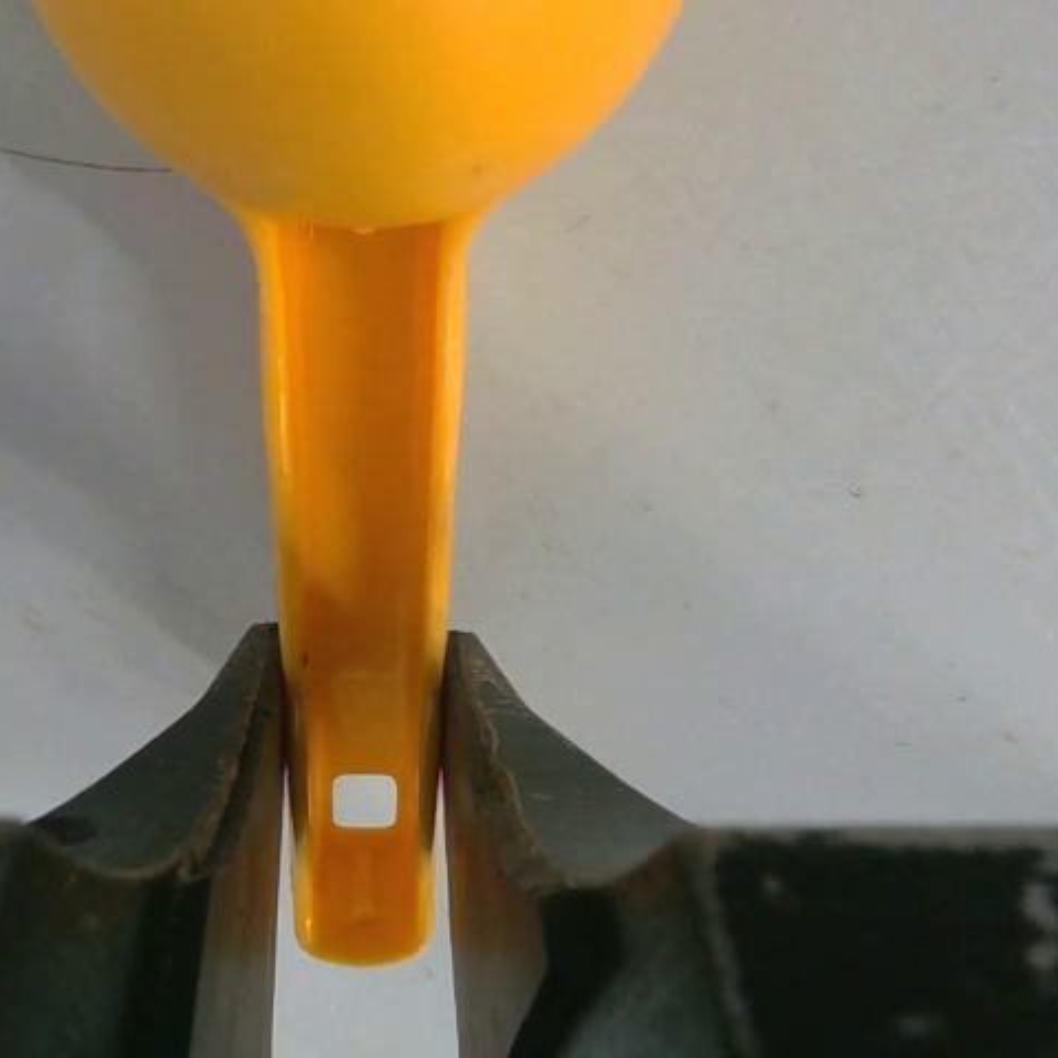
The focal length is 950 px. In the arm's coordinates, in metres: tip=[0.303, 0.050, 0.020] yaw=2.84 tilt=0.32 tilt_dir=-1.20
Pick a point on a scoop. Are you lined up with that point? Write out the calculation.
Scoop: at (360, 115)
Where the gripper would land: (374, 643)
Error right in the picture ≈ 0.005 m
Error up in the picture ≈ 0.084 m
Picture right, in the arm's axes = (cos(yaw), sin(yaw)) = (cos(2.84), sin(2.84)) = (-0.955, 0.297)
Picture up, in the arm's axes = (-sin(yaw), cos(yaw)) = (-0.297, -0.955)
Move = error right * picture right + error up * picture up = 0.005 * (-0.955, 0.297) + 0.084 * (-0.297, -0.955) = (-0.030, -0.079) m
Goal = tip + move = (0.303, 0.050) + (-0.030, -0.079) = (0.273, -0.029) m
Length of the move = sqrt((-0.030)^2 + (-0.079)^2) = 0.085 m
Lined up (within 0.02 m)? 0.085 >= 0.02, so no
